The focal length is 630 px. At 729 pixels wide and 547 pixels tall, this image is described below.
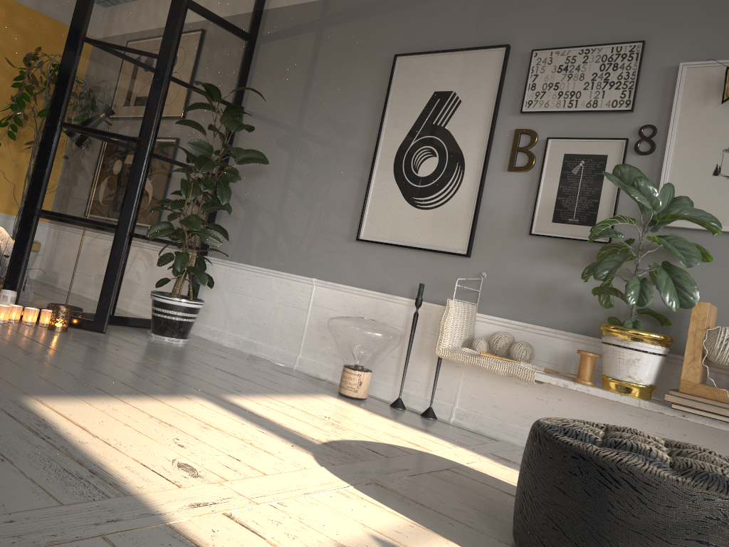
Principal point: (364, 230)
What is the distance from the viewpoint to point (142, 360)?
3.31 metres

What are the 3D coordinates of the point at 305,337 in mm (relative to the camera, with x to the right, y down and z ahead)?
(-384, 702, 4114)

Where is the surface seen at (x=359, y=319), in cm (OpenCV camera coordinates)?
(-3, 49, 343)

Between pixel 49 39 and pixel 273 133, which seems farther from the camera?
pixel 49 39

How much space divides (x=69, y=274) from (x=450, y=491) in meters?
2.79

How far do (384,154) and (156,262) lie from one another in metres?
1.87

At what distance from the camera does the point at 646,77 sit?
122 inches

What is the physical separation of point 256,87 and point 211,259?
4.53ft

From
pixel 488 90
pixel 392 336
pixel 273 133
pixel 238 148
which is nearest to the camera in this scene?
pixel 392 336

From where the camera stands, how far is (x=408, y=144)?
12.7 feet

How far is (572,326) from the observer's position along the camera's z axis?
3081 mm

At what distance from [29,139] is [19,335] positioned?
372 cm

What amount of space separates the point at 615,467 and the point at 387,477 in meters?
0.88

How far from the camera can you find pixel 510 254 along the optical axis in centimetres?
335

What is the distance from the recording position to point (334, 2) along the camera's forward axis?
458 cm

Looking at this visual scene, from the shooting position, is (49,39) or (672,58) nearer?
(672,58)

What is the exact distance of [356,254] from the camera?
3.99m

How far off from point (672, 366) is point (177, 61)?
12.1ft

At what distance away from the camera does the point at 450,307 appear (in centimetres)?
316

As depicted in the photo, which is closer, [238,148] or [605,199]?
[605,199]

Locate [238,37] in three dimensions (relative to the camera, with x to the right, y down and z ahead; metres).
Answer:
(-0.98, -1.51, 4.93)

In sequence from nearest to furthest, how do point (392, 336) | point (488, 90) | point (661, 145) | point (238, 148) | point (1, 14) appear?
1. point (661, 145)
2. point (392, 336)
3. point (488, 90)
4. point (238, 148)
5. point (1, 14)

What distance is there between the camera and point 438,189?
3.69 metres
